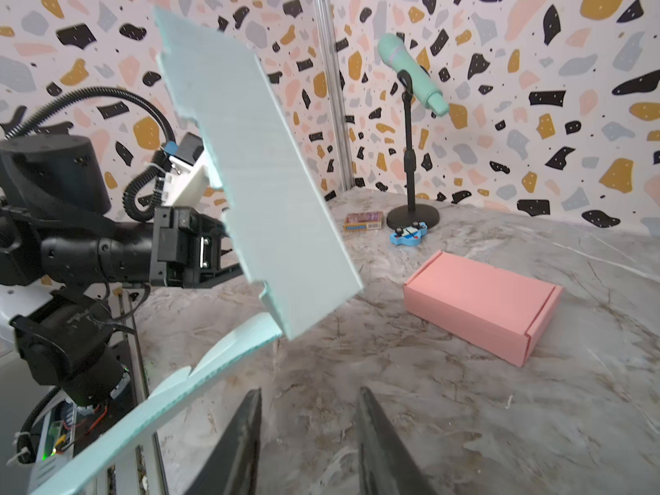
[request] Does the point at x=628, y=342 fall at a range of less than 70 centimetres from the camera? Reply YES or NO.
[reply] YES
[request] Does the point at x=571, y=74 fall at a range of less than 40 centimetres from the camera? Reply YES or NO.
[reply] NO
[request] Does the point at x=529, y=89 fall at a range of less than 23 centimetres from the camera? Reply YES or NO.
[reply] NO
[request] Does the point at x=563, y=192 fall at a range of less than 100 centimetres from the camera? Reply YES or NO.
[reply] YES
